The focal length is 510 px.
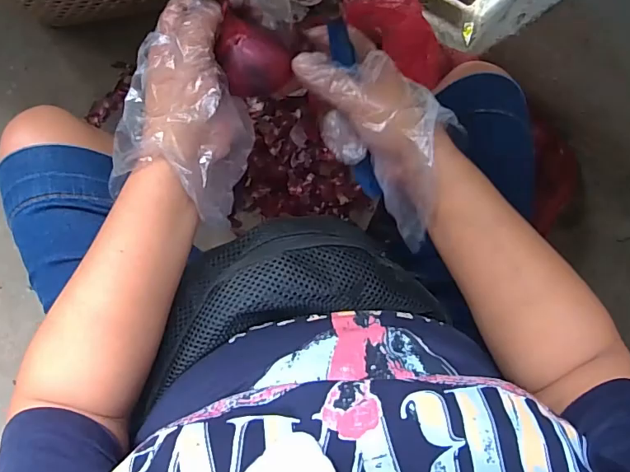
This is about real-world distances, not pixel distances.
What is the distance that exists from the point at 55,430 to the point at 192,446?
9.9 centimetres

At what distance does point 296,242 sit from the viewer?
1.169 feet

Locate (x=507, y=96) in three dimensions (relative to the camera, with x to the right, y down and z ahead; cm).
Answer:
(20.1, -13.2, 47.9)

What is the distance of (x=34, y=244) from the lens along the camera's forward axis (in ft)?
1.271

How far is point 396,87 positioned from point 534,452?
0.231m

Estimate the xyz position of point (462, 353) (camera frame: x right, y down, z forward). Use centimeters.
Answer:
(10.2, 8.2, 33.0)

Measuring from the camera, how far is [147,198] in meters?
0.292

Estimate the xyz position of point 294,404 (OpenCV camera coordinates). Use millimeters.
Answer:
(-8, 87, 251)

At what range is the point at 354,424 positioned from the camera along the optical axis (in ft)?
0.779

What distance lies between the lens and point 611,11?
0.444m

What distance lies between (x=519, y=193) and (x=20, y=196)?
481 mm

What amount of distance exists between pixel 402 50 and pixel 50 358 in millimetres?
558

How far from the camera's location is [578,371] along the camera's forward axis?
0.993 ft

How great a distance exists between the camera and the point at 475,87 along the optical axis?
478 millimetres

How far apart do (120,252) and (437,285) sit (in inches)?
9.49

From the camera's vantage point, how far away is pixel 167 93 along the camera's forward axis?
0.928ft

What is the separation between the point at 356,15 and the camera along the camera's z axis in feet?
2.294
